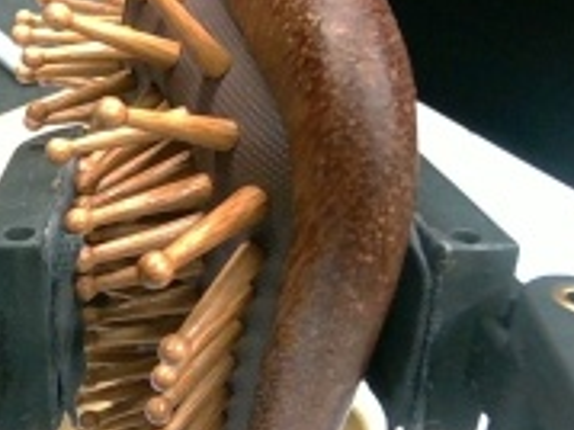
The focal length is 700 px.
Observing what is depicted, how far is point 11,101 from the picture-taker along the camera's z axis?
4.855 feet

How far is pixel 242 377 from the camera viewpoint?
0.094 meters

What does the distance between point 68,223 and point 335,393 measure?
0.130 ft

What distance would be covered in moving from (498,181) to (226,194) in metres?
0.435

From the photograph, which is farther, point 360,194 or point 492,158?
point 492,158

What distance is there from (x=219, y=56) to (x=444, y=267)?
3.8 centimetres

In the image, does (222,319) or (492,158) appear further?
(492,158)

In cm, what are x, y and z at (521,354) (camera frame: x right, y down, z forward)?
(2.5, 1.5, 8.1)

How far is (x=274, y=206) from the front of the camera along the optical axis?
0.085 meters

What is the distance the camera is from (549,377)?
0.241 ft

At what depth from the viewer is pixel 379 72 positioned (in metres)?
0.076

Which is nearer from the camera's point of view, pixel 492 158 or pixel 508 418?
pixel 508 418

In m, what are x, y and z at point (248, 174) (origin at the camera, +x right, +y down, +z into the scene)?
(-0.005, -0.005, 0.087)

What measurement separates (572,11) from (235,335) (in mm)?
715

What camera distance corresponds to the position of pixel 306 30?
7.6 cm

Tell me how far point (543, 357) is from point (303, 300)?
25mm

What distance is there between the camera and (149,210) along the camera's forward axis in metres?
0.091

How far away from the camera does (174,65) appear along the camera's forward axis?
98 millimetres

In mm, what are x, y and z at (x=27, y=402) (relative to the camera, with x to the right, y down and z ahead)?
(-32, 23, 82)

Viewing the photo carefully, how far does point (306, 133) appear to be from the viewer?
77mm
